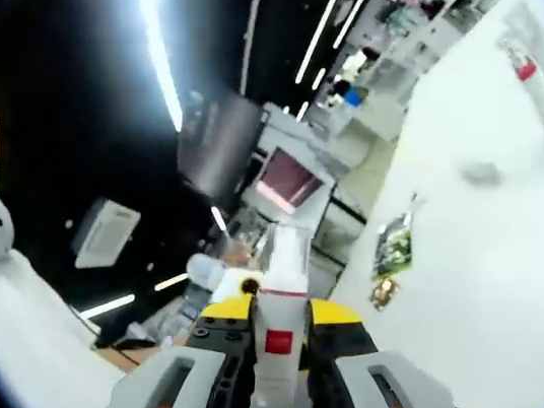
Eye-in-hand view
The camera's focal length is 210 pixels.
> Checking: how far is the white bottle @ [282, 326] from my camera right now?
I'd say 9.7 cm.
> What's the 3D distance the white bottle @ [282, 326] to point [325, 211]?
59.7 cm
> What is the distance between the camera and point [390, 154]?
It's about 253.6 cm away.
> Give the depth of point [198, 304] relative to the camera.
Maybe 456.8 cm.
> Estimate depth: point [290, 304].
Looks like 9.8 cm.
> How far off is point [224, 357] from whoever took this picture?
The depth is 5.4 cm.
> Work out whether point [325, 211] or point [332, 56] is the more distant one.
Point [332, 56] is farther.
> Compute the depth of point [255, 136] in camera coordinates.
It's 66.8 cm away.
